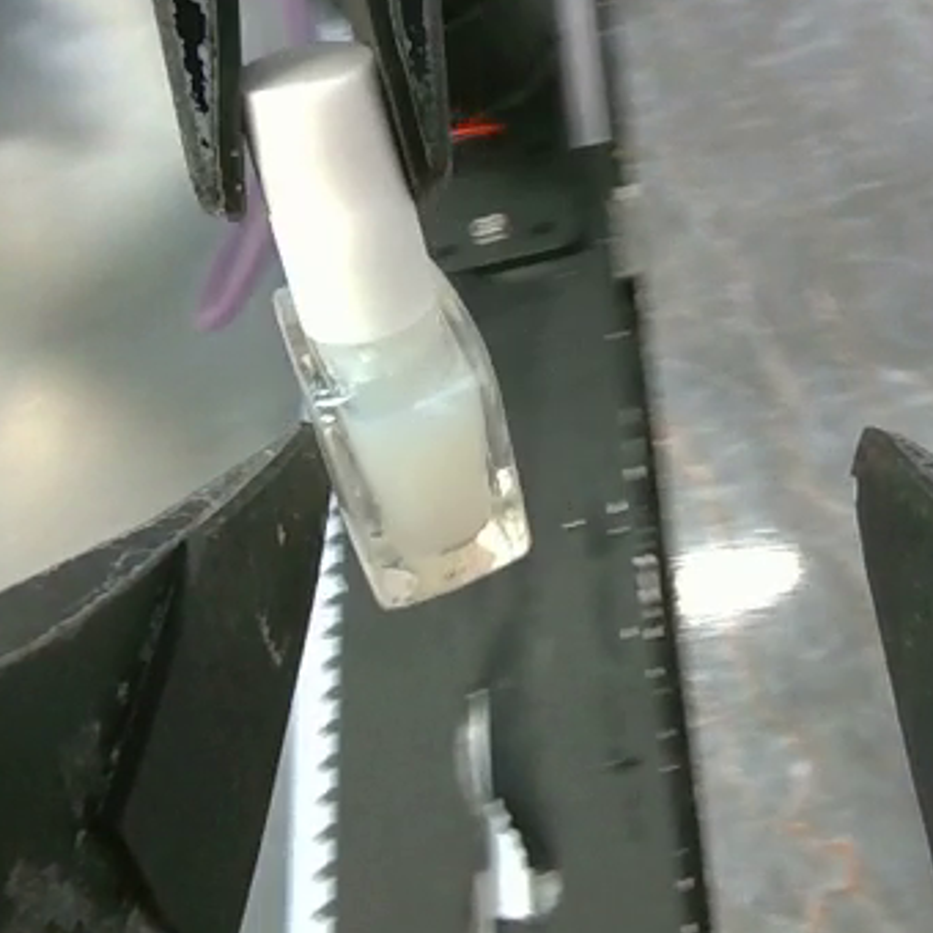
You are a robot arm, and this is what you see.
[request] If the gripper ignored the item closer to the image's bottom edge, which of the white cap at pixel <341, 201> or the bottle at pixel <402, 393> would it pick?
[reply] The white cap
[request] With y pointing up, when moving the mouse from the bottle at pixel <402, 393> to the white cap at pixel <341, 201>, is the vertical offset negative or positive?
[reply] Positive
